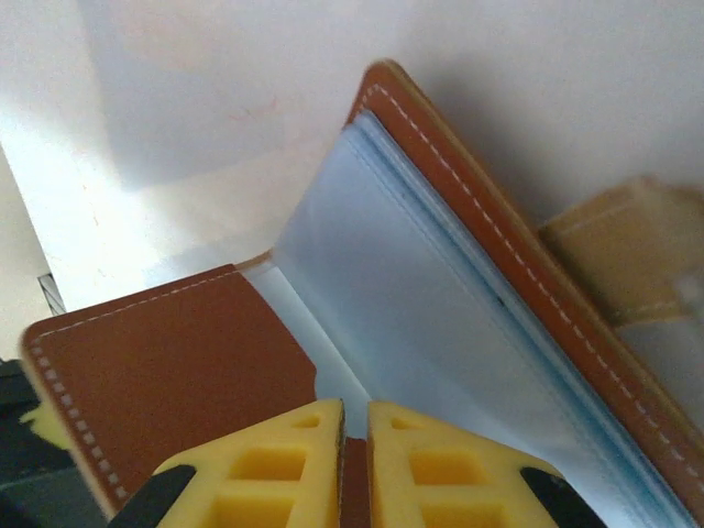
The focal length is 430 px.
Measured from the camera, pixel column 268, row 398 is 10.4 centimetres away.
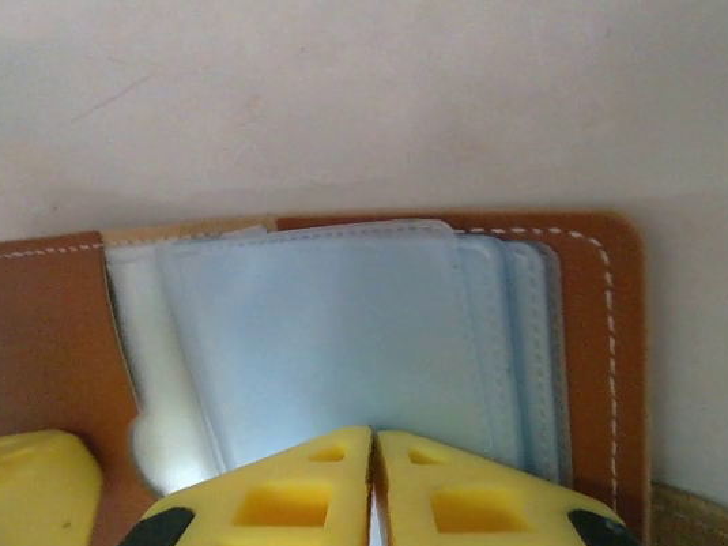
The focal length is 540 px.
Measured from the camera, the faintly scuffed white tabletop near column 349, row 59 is 7.9 centimetres away.
